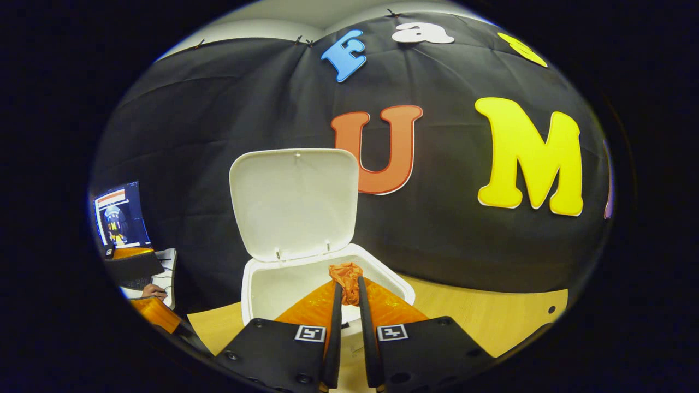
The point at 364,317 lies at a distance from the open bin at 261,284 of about 23 cm.
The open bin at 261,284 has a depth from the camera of 23 cm.
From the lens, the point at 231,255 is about 66 cm away.
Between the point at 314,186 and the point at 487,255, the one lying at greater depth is the point at 487,255.
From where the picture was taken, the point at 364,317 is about 8 cm away.
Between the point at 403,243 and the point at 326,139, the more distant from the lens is the point at 326,139.
